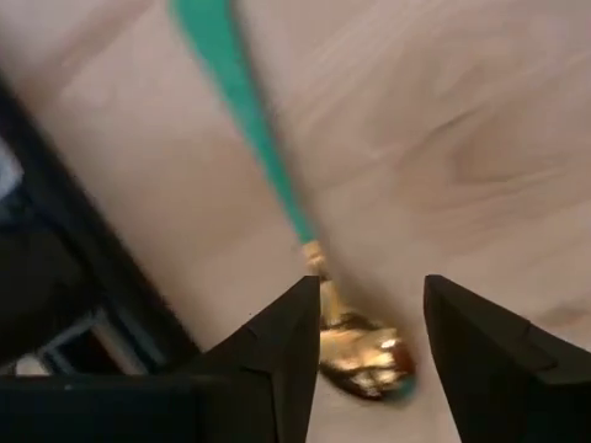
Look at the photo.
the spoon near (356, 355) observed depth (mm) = 168
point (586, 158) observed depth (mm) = 125
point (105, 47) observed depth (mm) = 168
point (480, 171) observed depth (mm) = 138
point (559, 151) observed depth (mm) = 127
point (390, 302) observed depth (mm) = 166
